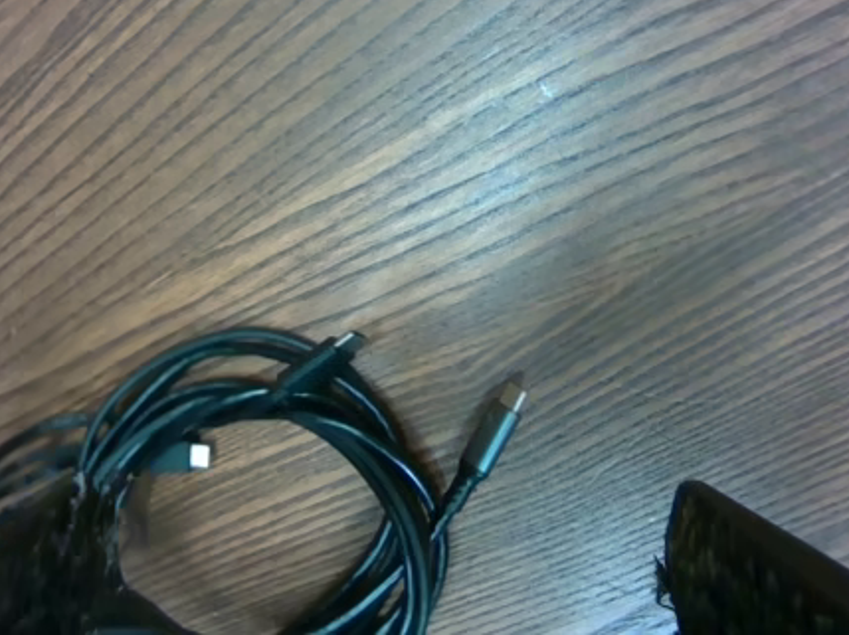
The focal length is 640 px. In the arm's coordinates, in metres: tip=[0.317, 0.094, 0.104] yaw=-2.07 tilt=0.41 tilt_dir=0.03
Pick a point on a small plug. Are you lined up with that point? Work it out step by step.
Small plug: at (497, 424)
Where the gripper would land: (476, 357)
Error right in the image ≈ 0.007 m
Error up in the image ≈ -0.021 m
Image right, in the arm's axes = (cos(yaw), sin(yaw)) = (cos(-2.07), sin(-2.07)) = (-0.479, -0.878)
Image up, in the arm's axes = (-sin(yaw), cos(yaw)) = (0.878, -0.479)
Move = error right * image right + error up * image up = 0.007 * (-0.479, -0.878) + (-0.021) * (0.878, -0.479) = (-0.022, 0.004) m
New position = tip + move = (0.317, 0.094) + (-0.022, 0.004) = (0.295, 0.098) m
Length of the move = sqrt((-0.022)^2 + 0.004^2) = 0.022 m
Lined up (within 0.02 m)? 0.022 >= 0.02, so no
